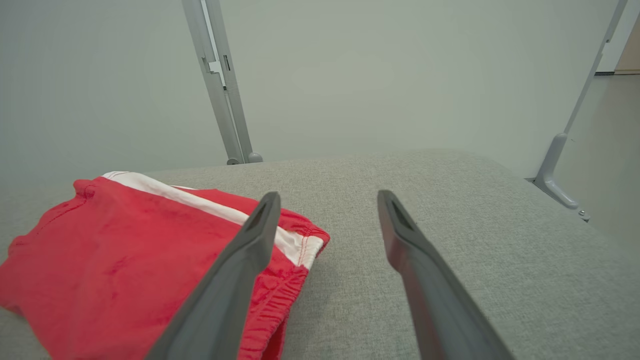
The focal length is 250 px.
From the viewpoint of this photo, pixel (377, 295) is 18.8 cm away.
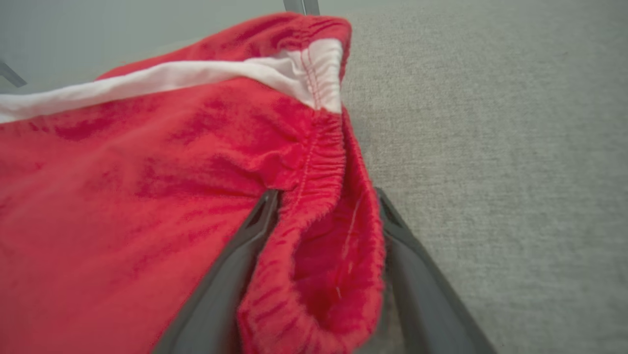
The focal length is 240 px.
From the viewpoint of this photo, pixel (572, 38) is 13.3 cm away.
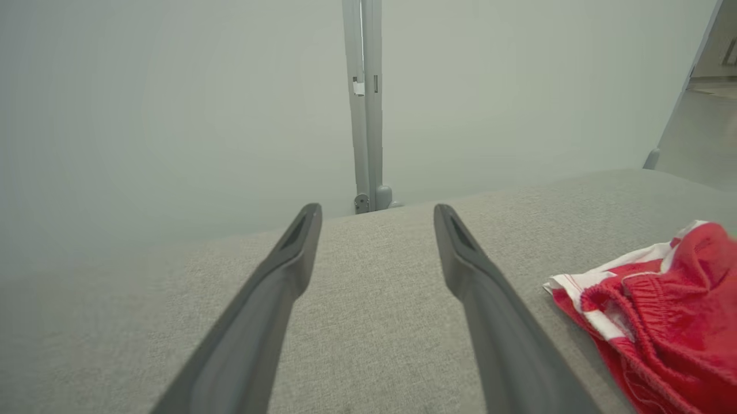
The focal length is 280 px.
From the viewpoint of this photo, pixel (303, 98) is 55.1 cm away.
